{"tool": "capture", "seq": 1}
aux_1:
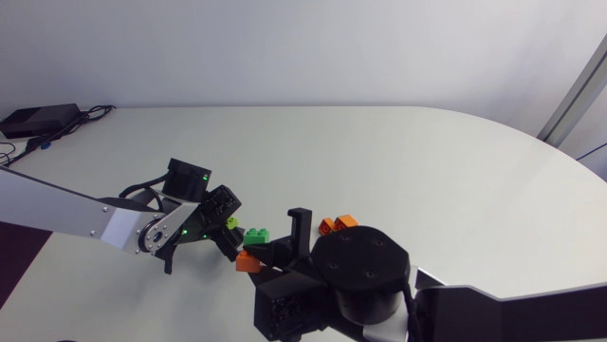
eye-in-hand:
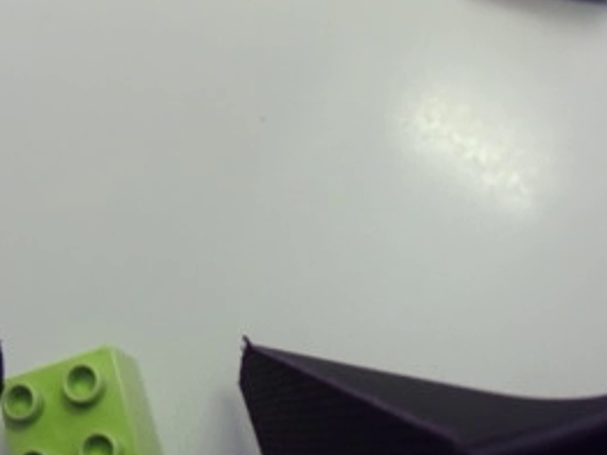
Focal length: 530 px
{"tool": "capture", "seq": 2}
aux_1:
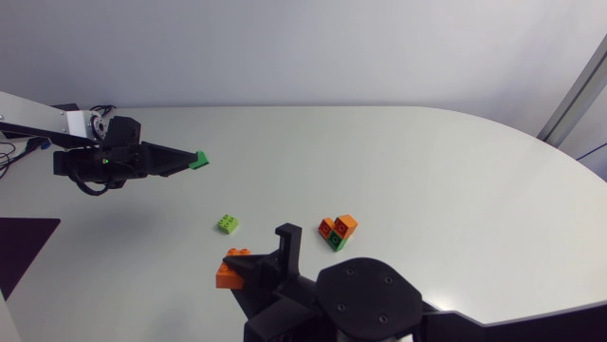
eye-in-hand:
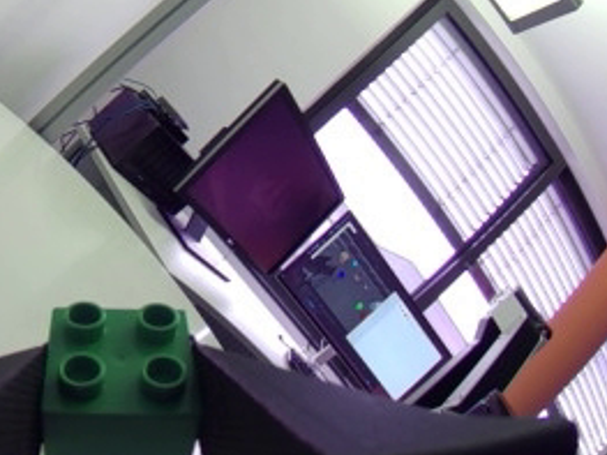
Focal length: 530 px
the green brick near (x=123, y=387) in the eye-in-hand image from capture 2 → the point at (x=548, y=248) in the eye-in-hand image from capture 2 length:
328.3 centimeters
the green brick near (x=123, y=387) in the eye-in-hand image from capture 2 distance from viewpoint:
9.5 centimeters
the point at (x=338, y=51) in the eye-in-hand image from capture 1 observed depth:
16.7 centimeters
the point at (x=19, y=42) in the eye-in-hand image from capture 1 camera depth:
17.8 centimeters
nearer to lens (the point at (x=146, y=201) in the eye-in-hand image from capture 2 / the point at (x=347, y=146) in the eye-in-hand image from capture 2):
the point at (x=146, y=201) in the eye-in-hand image from capture 2
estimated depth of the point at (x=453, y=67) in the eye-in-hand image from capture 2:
282.3 centimeters
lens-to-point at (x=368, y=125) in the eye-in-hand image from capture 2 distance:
278.1 centimeters
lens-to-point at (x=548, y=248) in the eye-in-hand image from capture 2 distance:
297.7 centimeters
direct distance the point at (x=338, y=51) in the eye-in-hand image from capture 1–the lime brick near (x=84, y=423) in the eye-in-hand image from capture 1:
13.3 centimeters
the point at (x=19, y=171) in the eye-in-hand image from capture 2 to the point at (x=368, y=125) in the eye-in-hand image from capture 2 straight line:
226.1 centimeters
